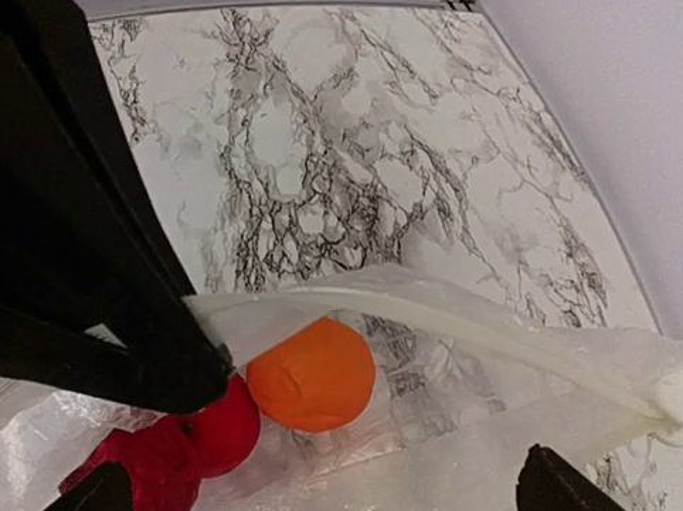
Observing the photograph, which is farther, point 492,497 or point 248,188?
point 248,188

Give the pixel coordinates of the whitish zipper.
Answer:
(485, 327)

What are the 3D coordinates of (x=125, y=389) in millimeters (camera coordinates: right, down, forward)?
(-41, 26, 85)

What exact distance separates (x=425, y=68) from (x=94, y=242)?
0.532 metres

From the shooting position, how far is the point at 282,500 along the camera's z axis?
0.304m

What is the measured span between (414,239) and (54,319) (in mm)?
361

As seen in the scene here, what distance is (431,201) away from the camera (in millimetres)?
446

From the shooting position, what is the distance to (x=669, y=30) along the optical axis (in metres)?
0.398

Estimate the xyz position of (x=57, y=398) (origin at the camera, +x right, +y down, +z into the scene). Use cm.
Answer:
(-19.3, 9.9, 28.5)

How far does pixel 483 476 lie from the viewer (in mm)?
338

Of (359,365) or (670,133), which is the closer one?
(359,365)

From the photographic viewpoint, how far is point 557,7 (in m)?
0.530

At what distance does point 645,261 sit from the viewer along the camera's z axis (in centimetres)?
48.2

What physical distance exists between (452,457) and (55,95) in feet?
1.167

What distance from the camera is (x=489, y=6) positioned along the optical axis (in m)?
0.638

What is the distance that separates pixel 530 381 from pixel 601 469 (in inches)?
4.53

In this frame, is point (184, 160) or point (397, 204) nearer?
point (184, 160)

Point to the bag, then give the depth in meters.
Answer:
[485,418], 0.362 meters

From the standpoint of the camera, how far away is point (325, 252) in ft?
1.302
